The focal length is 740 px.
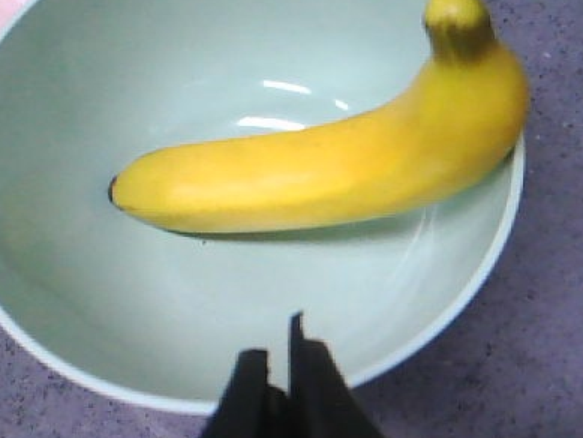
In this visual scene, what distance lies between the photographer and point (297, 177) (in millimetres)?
278

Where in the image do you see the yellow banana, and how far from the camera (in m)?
(319, 171), 0.273 m

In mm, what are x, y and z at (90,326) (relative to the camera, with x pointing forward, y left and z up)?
(272, 74, -39)

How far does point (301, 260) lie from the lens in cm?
32.2

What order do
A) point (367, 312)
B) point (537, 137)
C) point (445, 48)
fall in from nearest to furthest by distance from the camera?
point (445, 48) → point (367, 312) → point (537, 137)

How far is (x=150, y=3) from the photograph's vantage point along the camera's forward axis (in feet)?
1.017

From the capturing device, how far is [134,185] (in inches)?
12.32

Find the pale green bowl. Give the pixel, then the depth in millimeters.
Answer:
(51, 266), 282 millimeters

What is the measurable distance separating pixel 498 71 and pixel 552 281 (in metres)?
0.136

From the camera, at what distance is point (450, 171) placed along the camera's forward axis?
0.804 ft

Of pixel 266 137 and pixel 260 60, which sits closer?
pixel 266 137

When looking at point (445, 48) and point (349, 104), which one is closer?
point (445, 48)

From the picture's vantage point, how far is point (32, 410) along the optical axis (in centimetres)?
31.3

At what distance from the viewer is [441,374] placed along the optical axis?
313mm

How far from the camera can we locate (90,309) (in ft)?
0.927

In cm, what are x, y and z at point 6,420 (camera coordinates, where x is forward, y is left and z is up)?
(31.1, 12.0, -8.5)

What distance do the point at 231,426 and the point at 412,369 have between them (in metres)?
0.236

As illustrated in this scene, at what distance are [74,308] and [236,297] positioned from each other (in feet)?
0.235

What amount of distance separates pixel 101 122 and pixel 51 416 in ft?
0.417
